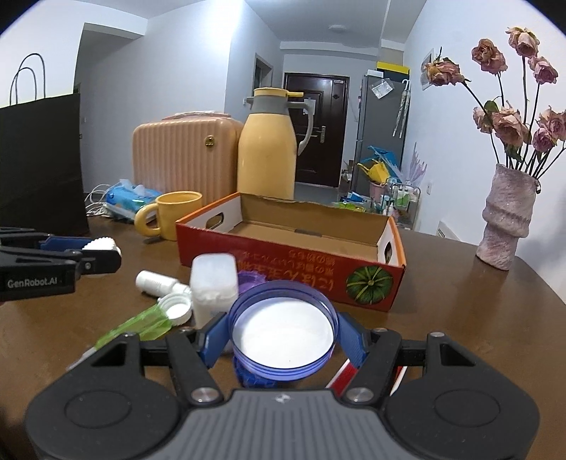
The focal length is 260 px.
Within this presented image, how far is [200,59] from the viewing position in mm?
2230

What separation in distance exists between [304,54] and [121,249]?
190.49 inches

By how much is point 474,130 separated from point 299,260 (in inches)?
50.24

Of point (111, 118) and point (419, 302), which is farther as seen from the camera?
point (111, 118)

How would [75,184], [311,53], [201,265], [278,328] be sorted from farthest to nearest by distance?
[311,53]
[75,184]
[201,265]
[278,328]

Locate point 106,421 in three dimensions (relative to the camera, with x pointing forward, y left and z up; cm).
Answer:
(3.8, 3.8, -3.6)

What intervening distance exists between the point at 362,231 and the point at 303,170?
4.34 metres

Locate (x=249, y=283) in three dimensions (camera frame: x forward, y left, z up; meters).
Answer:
(0.342, 0.045, -0.037)

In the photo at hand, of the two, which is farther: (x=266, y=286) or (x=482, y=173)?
(x=482, y=173)

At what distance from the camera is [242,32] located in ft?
7.43

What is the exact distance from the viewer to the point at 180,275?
369 mm

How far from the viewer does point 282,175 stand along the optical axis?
1.875 feet

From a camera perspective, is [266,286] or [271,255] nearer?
[266,286]

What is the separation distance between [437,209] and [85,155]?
15.259 ft

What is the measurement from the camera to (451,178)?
126.6cm

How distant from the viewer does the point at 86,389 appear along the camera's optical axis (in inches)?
1.82

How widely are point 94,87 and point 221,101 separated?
2382 millimetres

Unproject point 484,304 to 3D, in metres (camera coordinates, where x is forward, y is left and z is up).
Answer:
(0.348, -0.342, -0.083)

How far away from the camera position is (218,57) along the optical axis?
2191 millimetres

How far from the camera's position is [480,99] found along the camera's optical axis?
32.65 inches

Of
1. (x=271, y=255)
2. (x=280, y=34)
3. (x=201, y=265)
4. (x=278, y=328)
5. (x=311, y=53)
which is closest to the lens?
(x=278, y=328)

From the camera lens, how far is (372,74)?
2.34m

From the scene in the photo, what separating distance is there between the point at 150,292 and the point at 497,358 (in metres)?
0.46
